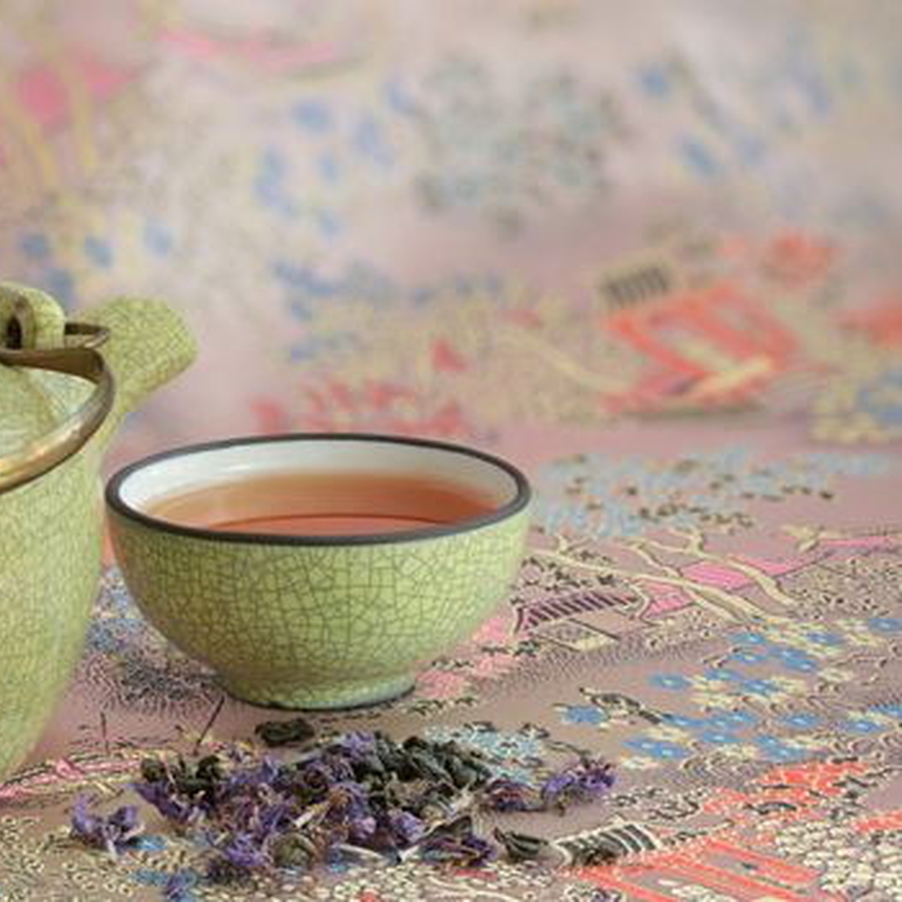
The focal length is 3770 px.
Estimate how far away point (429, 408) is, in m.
1.071
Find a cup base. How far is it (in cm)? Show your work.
Location: (318, 694)
Edges: (228, 691), (411, 689)
Size in pixels = √((411 - 228)² + (691 - 689)²) = 183 px
True size ≈ 3.9 cm
Distance = focal length · true size / size in pixels = 3770 · 3.9 / 183 = 80.3 cm
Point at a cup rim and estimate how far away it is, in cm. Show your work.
Location: (315, 542)
Edges: (104, 496), (527, 490)
Size in pixels = √((527 - 104)² + (496 - 490)²) = 423 px
True size ≈ 9.0 cm
Distance = focal length · true size / size in pixels = 3770 · 9.0 / 423 = 80.2 cm
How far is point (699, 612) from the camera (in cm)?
87.4
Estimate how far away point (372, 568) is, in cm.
78.3
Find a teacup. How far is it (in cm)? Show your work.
Location: (318, 578)
Edges: (122, 568), (519, 563)
Size in pixels = √((519 - 122)² + (568 - 563)²) = 397 px
True size ≈ 8.4 cm
Distance = focal length · true size / size in pixels = 3770 · 8.4 / 397 = 79.8 cm
